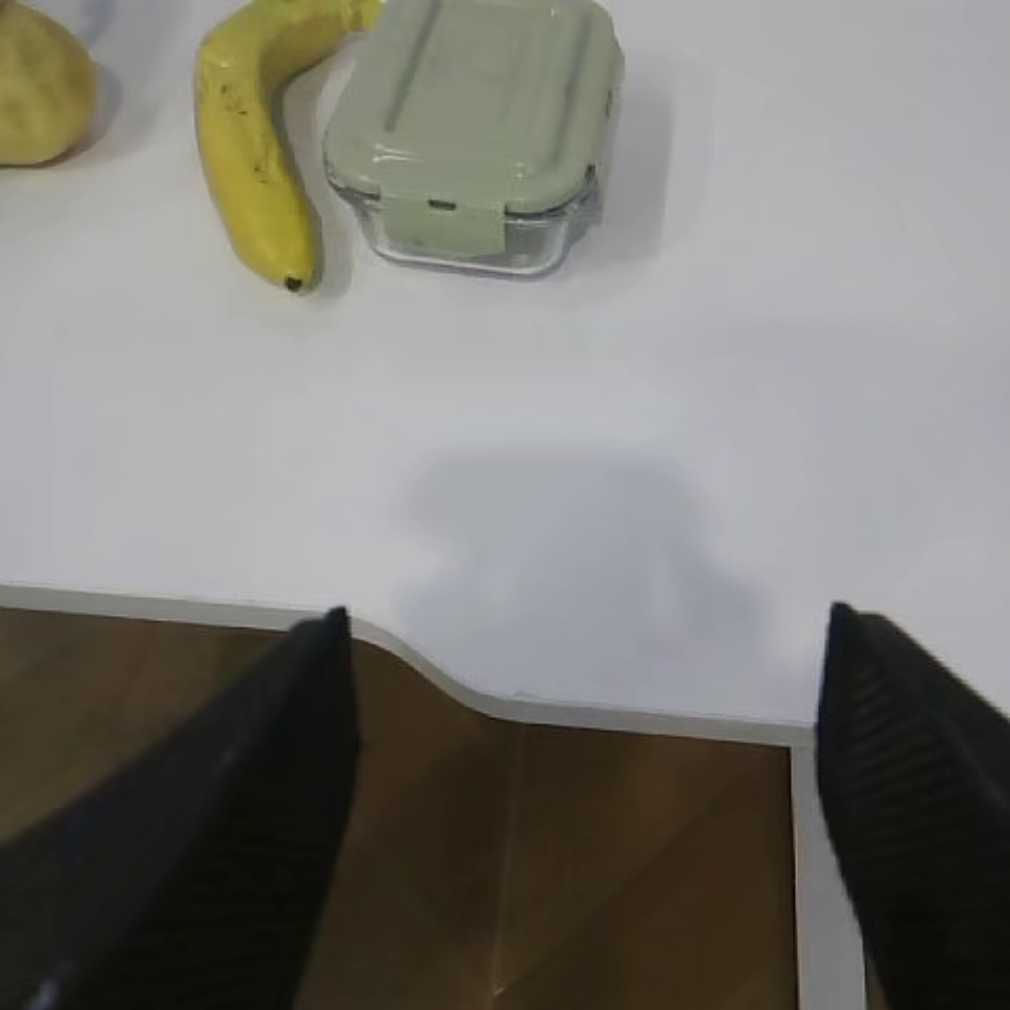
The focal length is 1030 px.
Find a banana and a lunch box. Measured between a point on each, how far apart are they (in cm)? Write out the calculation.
Banana: at (253, 148), depth ≈ 42.6 cm
Lunch box: at (476, 127), depth ≈ 40.3 cm
Offset across the image ≈ 9.4 cm
Depth offset = 42.6 - 40.3 = 2.3 cm
Distance = √(offset across the image² + depth offset²) = √(9.4² + 2.3²) = 9.7 cm
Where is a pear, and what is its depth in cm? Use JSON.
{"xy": [1, 78], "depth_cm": 42.3}
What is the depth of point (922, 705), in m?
0.09
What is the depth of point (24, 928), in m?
0.06
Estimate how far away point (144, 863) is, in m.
0.07
